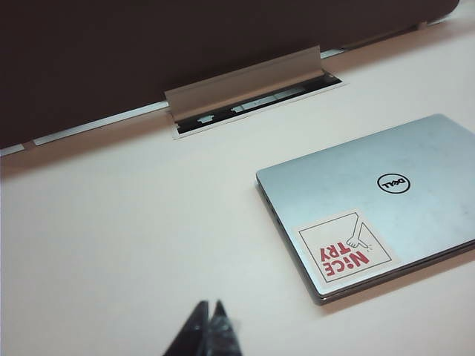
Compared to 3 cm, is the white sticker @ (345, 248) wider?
yep
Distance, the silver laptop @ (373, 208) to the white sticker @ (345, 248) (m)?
about 0.074 m
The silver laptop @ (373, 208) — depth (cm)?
about 42.6 cm
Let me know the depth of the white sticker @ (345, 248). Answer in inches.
about 15.3 in
